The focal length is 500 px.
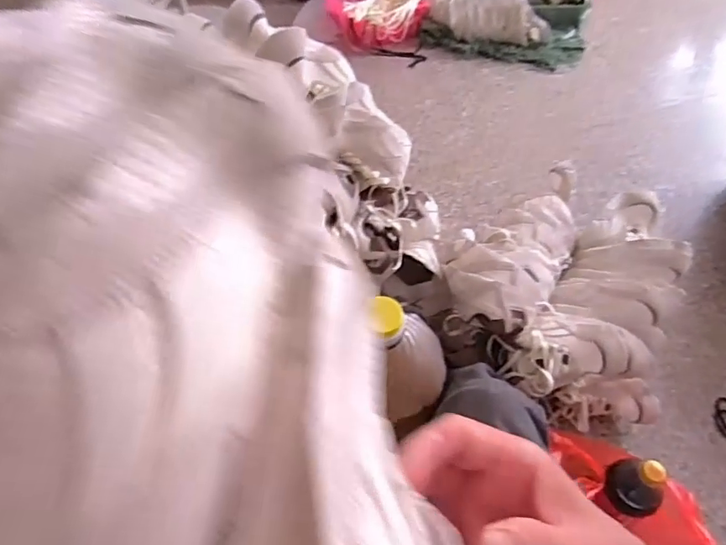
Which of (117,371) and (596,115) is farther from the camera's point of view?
(596,115)

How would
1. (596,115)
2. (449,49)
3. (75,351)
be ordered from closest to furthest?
(75,351) → (596,115) → (449,49)

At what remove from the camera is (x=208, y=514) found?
0.374 ft

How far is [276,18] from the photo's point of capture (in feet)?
6.687

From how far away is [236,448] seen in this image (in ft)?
0.401

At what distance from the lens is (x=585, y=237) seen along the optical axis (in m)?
0.898

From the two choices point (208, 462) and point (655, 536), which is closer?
point (208, 462)

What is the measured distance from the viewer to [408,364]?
66.5 cm

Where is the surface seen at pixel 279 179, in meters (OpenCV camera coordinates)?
(-0.026, -0.030, 0.162)

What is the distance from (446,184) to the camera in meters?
1.346

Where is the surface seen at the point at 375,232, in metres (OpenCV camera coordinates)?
(0.020, -0.060, 0.742)

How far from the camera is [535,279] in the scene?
76.7 cm

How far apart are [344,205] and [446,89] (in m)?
1.094

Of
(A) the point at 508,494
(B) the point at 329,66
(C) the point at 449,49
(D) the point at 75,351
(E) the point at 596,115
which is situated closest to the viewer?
(D) the point at 75,351

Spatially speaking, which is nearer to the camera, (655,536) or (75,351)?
(75,351)

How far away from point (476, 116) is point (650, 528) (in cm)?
118.4

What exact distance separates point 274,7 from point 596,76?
4.088ft

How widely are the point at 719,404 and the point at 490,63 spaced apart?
1252 mm

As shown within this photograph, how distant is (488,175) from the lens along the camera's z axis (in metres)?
1.361

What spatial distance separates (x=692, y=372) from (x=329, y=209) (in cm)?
81.6

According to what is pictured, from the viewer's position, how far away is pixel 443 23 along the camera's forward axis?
1.685 metres

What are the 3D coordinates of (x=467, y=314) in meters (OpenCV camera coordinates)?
(0.164, 0.065, 0.771)

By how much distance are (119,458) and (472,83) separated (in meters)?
1.693
